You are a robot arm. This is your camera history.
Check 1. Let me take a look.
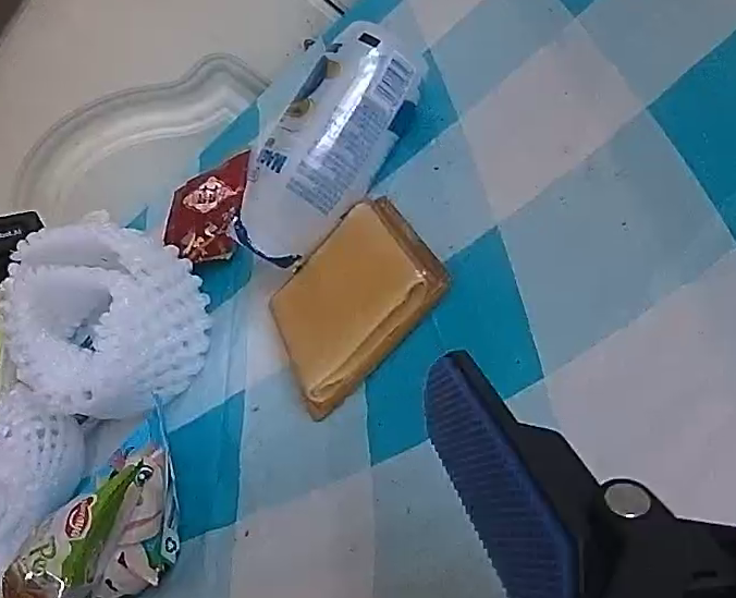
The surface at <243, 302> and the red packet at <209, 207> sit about 0.068 m from each other.
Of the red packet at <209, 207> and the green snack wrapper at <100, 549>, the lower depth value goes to the green snack wrapper.
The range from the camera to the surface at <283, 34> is 0.374 m.
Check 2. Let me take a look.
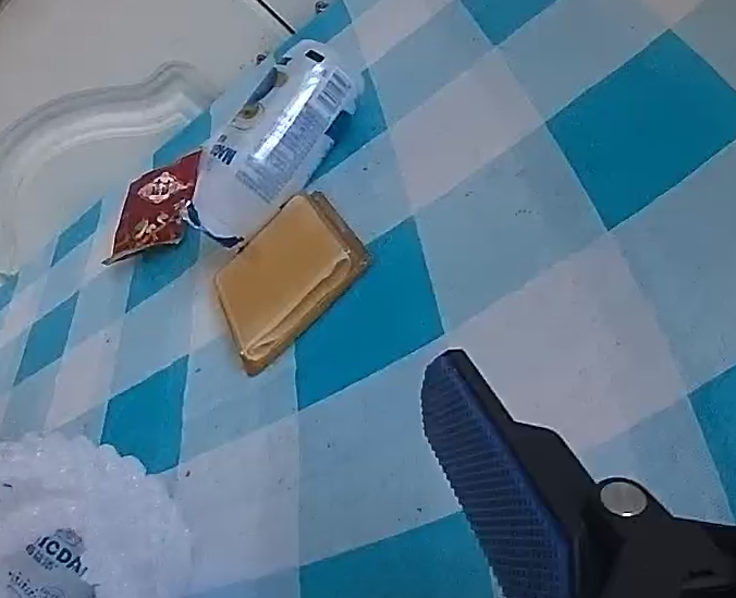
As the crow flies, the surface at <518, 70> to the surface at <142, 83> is 0.278 m.
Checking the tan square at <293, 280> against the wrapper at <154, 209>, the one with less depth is the tan square.
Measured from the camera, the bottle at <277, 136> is 0.269 m away.
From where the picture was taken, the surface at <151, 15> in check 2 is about 0.381 m away.
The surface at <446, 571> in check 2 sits 0.160 m from the camera.
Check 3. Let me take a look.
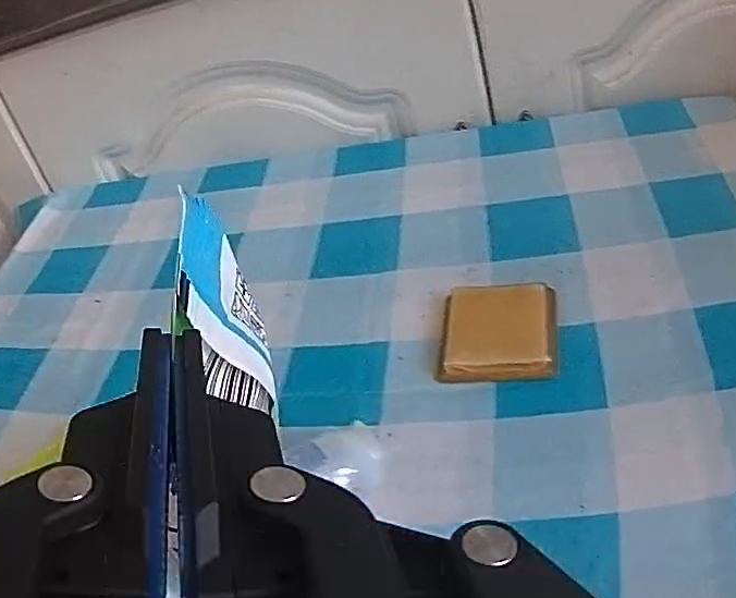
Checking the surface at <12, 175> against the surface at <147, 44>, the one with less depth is the surface at <147, 44>.
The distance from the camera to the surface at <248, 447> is 0.095 m.
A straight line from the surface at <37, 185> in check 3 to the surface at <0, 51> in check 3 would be 0.144 m long.
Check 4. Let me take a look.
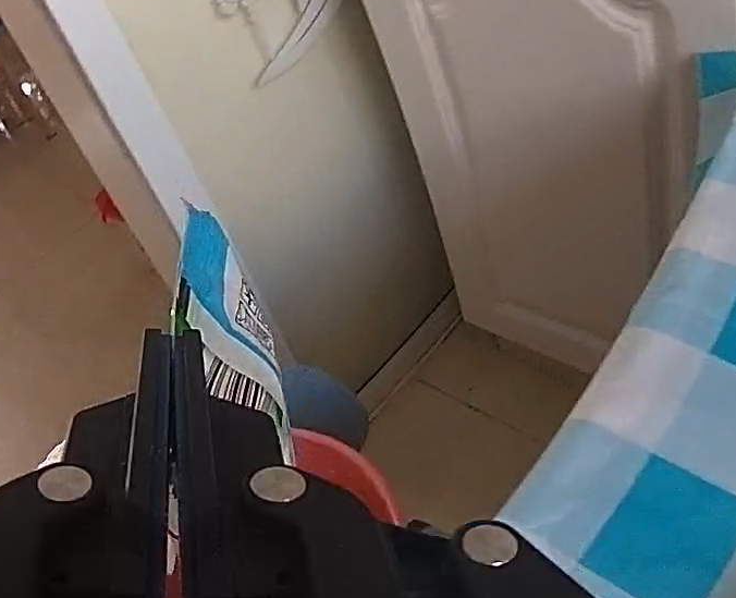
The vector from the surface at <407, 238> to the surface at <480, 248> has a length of 0.163 m.
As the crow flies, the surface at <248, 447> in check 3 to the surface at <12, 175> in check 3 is 0.600 m.
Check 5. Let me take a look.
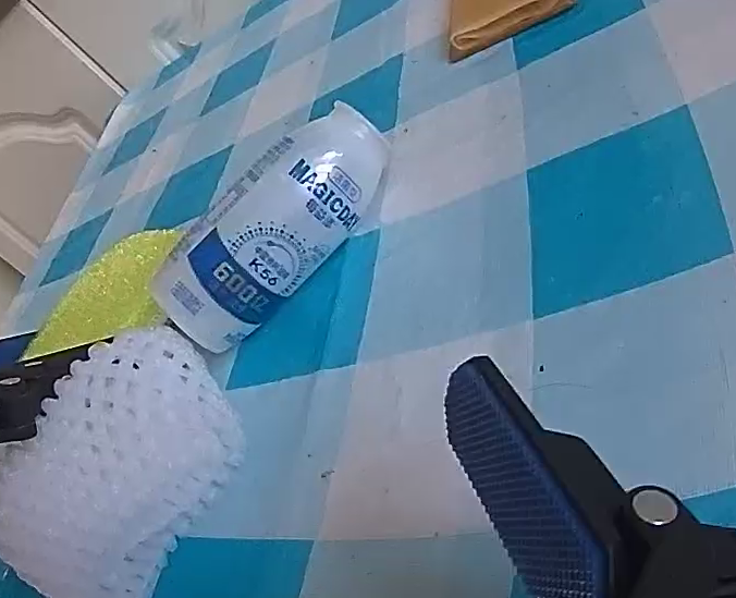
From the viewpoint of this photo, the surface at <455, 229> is 0.216 m away.
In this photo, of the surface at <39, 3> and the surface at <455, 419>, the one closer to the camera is the surface at <455, 419>.
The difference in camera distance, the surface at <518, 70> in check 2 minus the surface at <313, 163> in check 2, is -0.041 m.
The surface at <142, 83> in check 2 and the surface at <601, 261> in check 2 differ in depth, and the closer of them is the surface at <601, 261> in check 2.
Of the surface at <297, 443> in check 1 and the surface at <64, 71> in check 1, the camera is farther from the surface at <64, 71> in check 1.
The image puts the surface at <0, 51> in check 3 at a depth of 0.486 m.
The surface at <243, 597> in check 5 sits 0.173 m from the camera.
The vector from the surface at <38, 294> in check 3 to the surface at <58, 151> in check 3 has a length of 0.165 m.
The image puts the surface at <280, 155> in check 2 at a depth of 0.271 m.
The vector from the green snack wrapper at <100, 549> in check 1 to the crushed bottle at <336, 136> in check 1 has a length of 0.168 m.
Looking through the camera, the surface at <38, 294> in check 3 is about 0.466 m away.
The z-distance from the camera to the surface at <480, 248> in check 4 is 0.850 m.
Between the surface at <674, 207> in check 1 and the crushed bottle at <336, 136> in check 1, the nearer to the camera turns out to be the surface at <674, 207> in check 1.
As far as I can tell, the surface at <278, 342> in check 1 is 0.255 m from the camera.
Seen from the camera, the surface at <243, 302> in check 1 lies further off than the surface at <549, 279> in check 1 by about 0.110 m.
